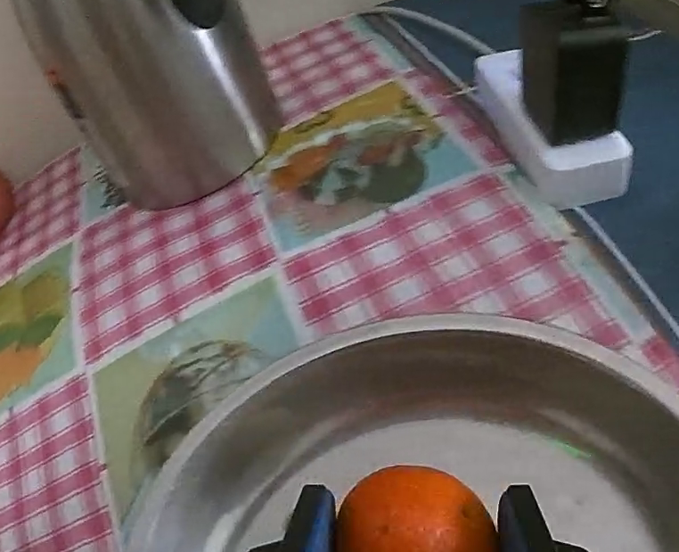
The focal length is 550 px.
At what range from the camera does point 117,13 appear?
249 millimetres

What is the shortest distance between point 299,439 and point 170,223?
182 mm

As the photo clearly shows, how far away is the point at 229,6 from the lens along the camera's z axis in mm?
289

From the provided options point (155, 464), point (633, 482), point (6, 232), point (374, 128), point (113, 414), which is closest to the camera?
point (633, 482)

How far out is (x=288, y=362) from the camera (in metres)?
0.208

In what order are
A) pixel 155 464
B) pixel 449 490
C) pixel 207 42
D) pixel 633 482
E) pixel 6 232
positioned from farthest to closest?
1. pixel 6 232
2. pixel 207 42
3. pixel 155 464
4. pixel 633 482
5. pixel 449 490

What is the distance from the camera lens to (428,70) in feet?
1.197

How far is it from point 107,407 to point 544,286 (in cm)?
22.4

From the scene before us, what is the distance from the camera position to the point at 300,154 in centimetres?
33.9

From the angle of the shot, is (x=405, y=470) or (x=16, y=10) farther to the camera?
(x=16, y=10)

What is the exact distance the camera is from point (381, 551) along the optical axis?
103 millimetres

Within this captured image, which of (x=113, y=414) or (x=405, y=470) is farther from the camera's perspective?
(x=113, y=414)

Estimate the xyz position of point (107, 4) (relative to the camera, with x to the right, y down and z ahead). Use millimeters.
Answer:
(-124, -145, 244)

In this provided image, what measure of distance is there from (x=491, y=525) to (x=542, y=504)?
0.086m

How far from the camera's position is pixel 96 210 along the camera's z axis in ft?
1.219

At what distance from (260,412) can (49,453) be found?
0.142 meters

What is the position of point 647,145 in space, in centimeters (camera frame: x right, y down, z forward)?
(17.6, -8.3, 27.8)

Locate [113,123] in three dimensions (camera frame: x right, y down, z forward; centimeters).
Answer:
(-13.3, -9.2, 29.4)

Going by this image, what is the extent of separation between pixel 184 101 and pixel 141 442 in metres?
0.186

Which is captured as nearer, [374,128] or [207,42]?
[207,42]

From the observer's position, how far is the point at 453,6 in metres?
0.425

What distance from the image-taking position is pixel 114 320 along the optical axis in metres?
0.294

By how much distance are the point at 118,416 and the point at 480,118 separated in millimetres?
265
